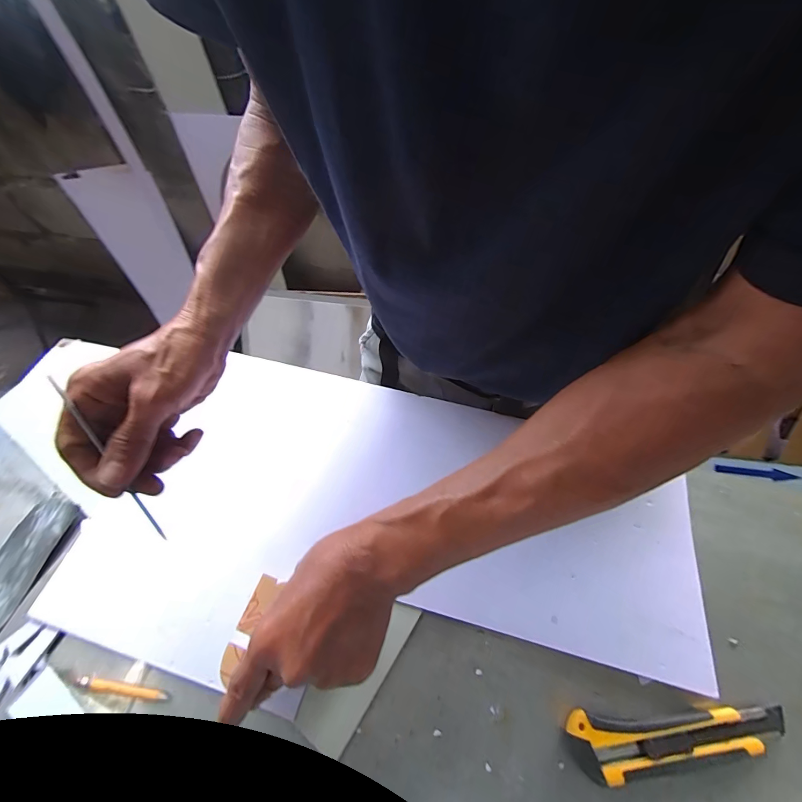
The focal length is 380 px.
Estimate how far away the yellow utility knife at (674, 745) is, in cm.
28.8
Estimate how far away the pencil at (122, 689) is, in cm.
33.6
